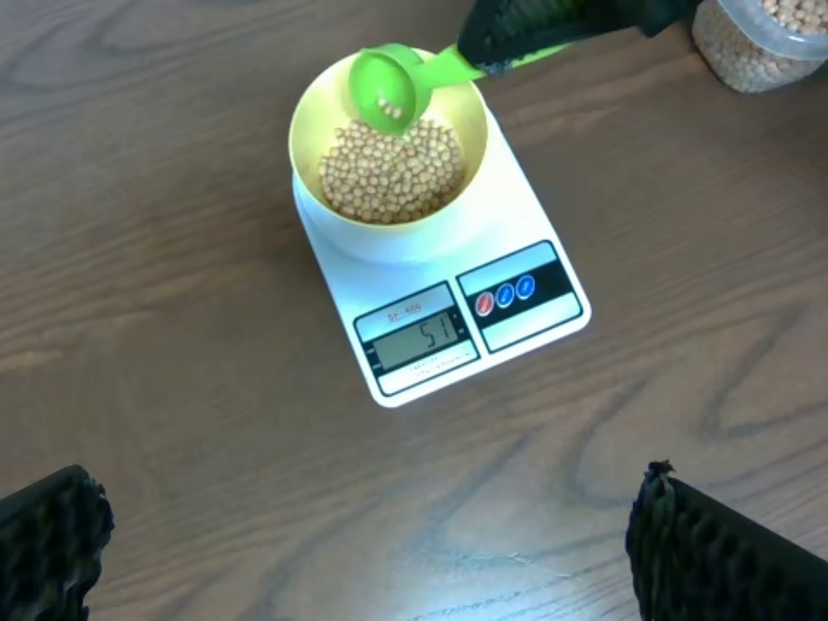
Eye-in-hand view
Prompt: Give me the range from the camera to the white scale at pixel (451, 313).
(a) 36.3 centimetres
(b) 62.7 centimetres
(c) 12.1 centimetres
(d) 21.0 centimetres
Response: a

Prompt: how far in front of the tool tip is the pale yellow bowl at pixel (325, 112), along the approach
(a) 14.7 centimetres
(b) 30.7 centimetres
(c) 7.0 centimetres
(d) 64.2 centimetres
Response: b

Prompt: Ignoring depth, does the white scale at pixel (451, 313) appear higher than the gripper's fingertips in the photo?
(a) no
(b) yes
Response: b

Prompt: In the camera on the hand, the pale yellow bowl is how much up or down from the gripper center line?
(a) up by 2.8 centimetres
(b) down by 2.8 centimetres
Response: a

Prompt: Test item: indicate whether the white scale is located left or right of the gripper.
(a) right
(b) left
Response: a

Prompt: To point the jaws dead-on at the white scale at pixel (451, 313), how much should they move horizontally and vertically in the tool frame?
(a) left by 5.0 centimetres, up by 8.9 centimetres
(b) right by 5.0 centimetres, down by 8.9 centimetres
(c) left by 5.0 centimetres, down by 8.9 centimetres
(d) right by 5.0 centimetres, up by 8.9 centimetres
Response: b

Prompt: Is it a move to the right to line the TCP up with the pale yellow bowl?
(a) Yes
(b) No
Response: b

